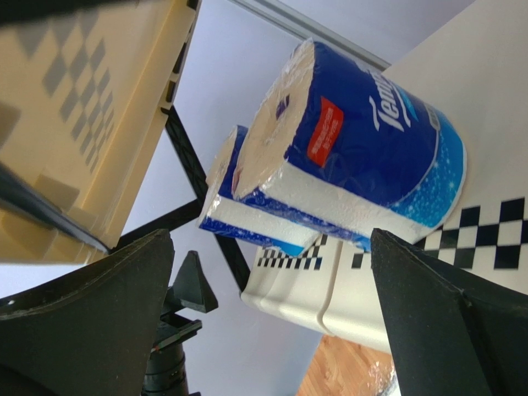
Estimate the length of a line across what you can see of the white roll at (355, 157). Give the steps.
Actual size: about 9.3 cm
Opposite edges: (320, 230), (393, 83)
Apparent size = sqrt((393 - 320)^2 + (230 - 83)^2) = 164 px
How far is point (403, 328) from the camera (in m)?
0.109
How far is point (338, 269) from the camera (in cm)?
29.8
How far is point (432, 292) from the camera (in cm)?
8.9
